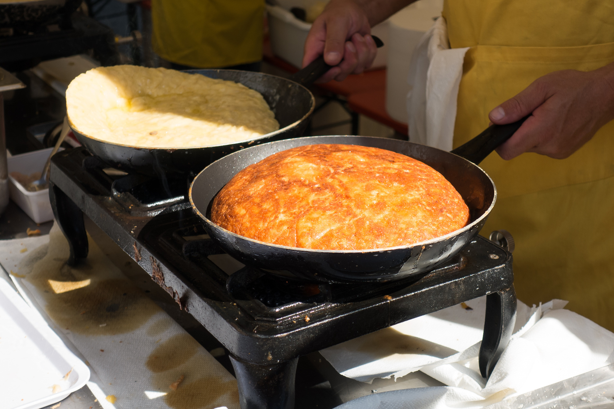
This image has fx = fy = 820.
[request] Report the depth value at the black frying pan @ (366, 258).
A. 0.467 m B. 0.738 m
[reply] B. 0.738 m
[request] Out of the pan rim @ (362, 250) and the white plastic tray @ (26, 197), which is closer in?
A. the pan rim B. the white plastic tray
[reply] A. the pan rim
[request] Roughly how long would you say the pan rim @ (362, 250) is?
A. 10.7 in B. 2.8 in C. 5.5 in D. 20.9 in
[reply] A. 10.7 in
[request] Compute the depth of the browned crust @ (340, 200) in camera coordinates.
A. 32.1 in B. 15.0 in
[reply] A. 32.1 in
